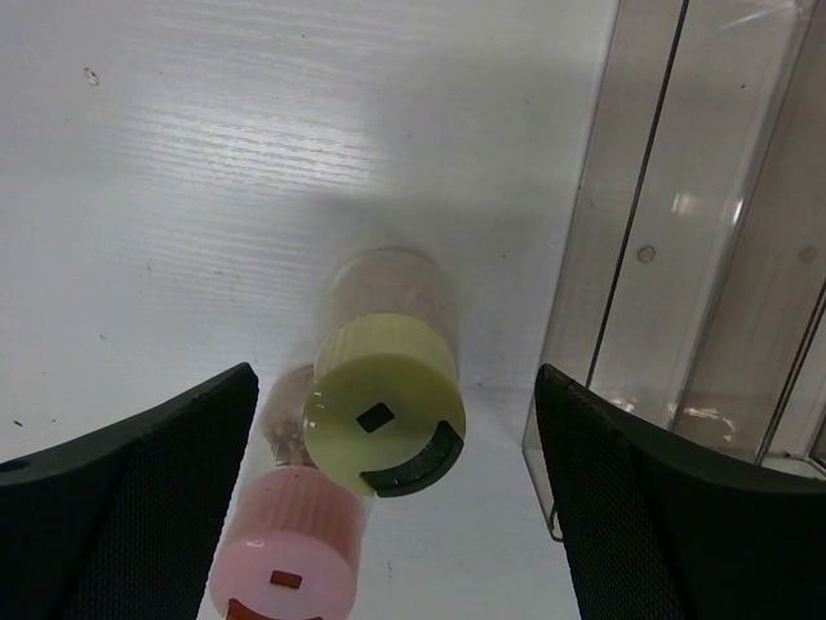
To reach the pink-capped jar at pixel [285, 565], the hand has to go left.
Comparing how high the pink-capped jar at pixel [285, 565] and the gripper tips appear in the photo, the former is lower.
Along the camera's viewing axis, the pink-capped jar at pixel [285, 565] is 15.5 cm out.
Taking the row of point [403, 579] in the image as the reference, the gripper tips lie above it.
